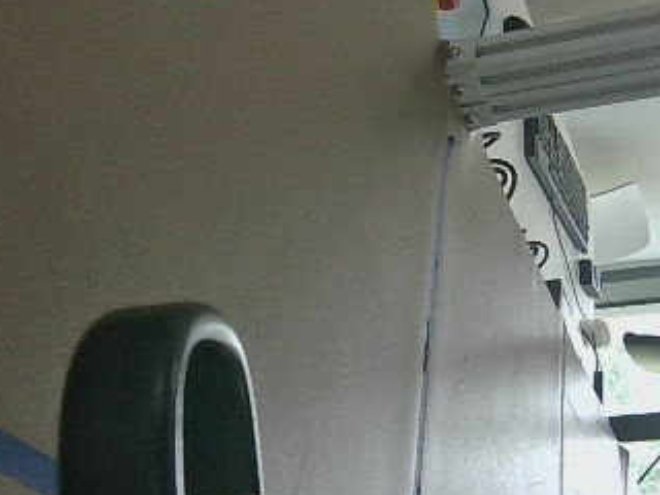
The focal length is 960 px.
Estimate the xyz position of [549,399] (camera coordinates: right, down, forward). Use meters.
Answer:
(0.199, 0.137, 0.854)

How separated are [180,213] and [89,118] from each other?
5.8 centimetres

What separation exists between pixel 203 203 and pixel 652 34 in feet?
1.41

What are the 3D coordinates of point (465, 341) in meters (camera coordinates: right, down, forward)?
(0.096, 0.067, 0.674)

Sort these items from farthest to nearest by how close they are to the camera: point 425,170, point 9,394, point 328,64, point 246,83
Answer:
point 425,170 → point 328,64 → point 246,83 → point 9,394

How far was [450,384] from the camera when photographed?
63.4 centimetres

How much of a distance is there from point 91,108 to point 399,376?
273 mm

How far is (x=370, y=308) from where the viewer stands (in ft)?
1.77

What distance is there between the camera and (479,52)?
0.73 metres

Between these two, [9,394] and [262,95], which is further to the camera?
[262,95]

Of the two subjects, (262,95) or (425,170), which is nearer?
(262,95)

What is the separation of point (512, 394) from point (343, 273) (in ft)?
0.98

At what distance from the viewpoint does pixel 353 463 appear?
1.618 feet

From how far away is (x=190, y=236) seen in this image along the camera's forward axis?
0.40m

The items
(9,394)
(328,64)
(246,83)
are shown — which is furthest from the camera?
(328,64)

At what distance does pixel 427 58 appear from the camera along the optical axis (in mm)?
698

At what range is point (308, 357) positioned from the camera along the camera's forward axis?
0.47 m

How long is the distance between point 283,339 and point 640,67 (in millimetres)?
396

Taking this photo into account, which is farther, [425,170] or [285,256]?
[425,170]

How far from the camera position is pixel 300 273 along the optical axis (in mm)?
474

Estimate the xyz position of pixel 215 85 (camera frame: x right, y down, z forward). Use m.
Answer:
(-0.050, -0.072, 0.429)

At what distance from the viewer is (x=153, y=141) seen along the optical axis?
1.256 feet

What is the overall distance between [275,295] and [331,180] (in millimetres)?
95
